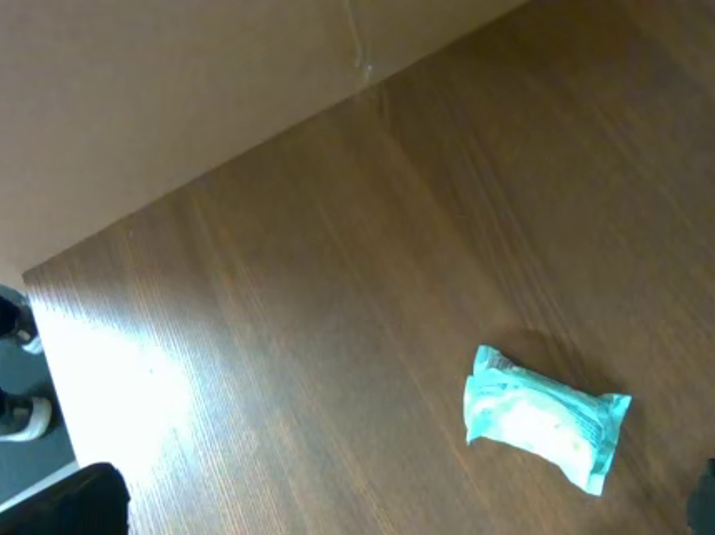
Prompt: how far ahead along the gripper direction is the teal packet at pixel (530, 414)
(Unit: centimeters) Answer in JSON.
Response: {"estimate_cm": 24.4}

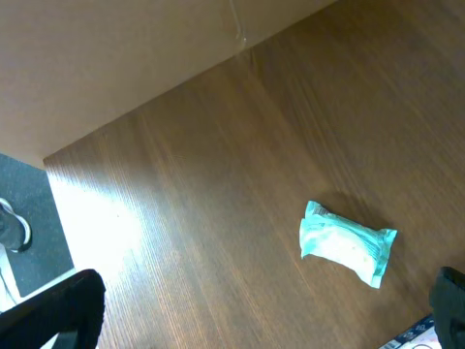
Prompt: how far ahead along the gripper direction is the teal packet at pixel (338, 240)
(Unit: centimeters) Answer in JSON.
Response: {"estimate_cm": 24.4}

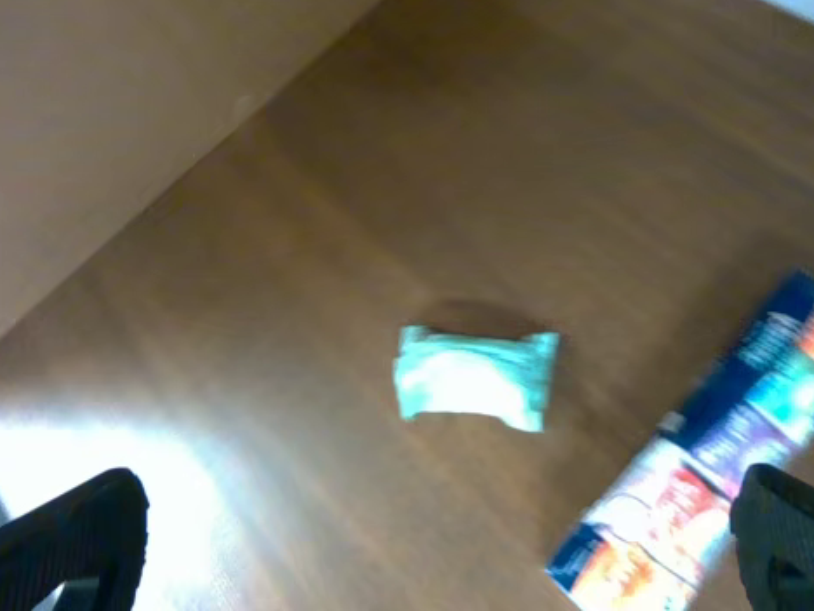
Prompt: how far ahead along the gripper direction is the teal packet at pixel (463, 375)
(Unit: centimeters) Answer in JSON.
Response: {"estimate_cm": 27.6}

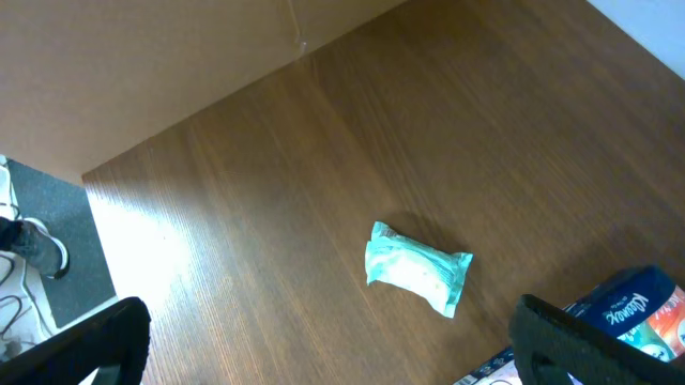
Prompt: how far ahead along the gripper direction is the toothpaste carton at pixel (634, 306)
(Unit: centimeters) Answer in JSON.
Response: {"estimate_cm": 18.0}

